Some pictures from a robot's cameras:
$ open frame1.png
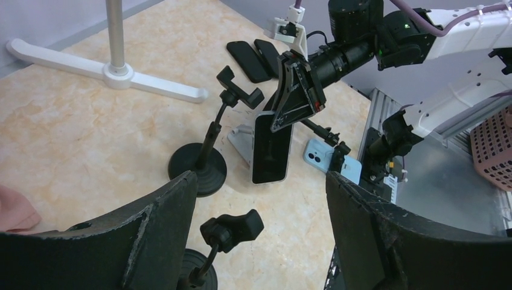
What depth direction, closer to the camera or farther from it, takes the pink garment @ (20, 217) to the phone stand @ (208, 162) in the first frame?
Farther
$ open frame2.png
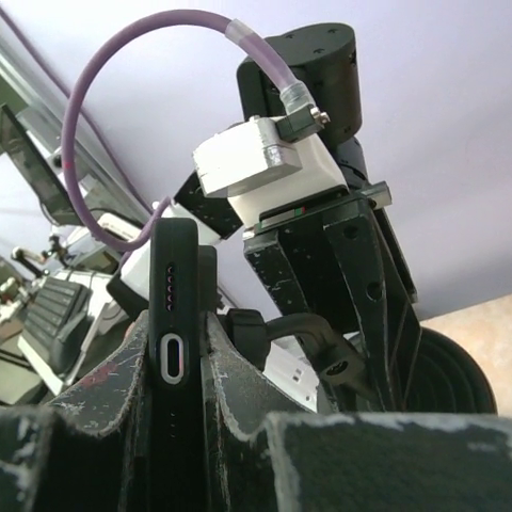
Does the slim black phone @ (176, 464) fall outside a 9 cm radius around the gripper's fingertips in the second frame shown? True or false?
False
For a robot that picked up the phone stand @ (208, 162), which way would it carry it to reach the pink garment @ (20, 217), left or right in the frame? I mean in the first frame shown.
Left
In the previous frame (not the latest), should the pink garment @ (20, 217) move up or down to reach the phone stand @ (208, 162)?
Up
